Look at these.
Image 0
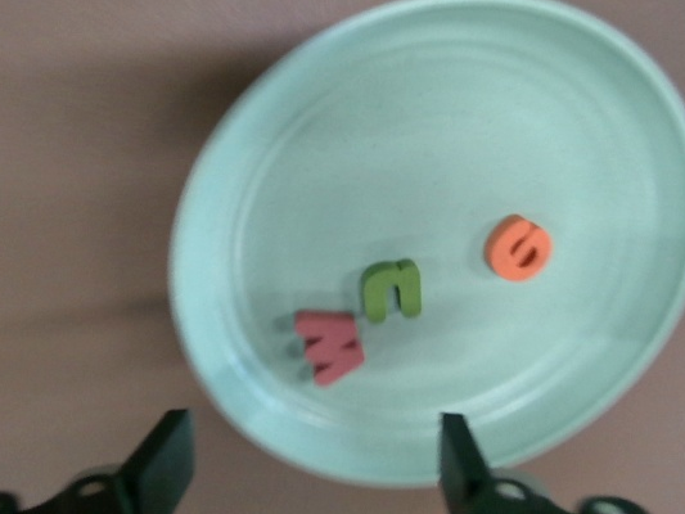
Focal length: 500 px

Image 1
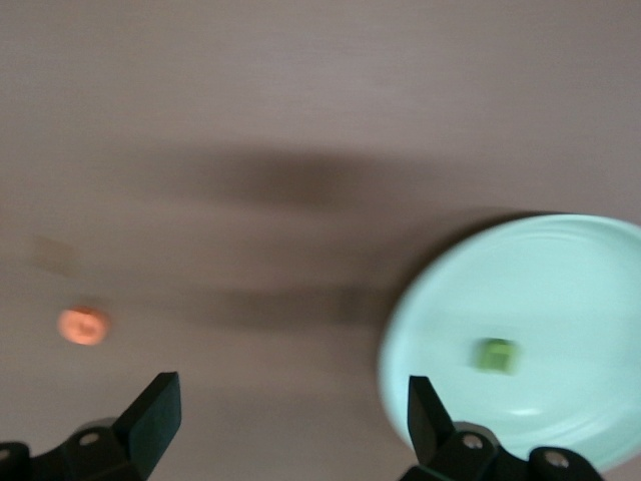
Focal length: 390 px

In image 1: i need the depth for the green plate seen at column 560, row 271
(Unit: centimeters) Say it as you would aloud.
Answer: twenty-five centimetres
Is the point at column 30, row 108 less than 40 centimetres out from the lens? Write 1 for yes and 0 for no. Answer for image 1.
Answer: 1
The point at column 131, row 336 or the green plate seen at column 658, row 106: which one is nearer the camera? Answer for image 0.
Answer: the green plate seen at column 658, row 106
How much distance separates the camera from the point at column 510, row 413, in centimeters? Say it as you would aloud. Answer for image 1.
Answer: twenty-eight centimetres
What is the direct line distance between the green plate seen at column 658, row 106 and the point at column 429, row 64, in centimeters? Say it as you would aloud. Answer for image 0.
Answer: eight centimetres
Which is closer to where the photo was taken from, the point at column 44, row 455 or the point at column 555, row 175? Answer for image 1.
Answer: the point at column 44, row 455
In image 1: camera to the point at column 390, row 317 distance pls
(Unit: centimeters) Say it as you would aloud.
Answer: twenty-six centimetres
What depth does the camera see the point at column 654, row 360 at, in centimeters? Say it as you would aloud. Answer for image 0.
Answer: twenty-four centimetres
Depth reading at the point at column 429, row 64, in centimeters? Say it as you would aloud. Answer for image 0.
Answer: seventeen centimetres
